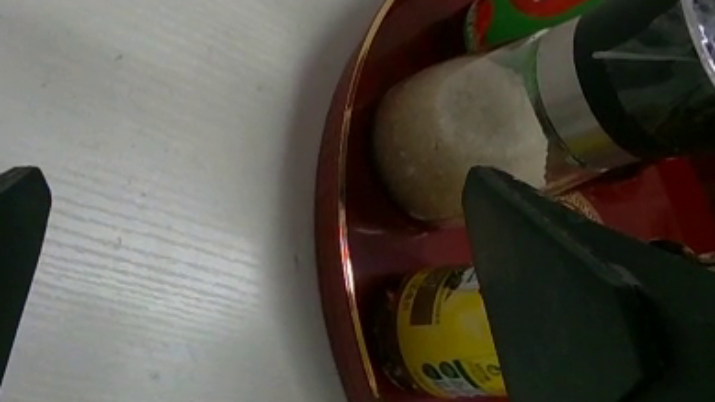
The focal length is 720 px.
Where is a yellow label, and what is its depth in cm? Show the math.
Pixel: (445, 336)
Opposite edges: (426, 269), (460, 396)
Apparent size = sqrt((460 - 426)**2 + (396 - 269)**2) = 131 px
Physical size ~ 4.2 cm
Depth = focal length * physical size / apparent size = 720 * 4.2 / 131 = 23.1 cm
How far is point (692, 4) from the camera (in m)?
0.180
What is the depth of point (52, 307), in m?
0.203
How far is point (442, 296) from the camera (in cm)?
23.0
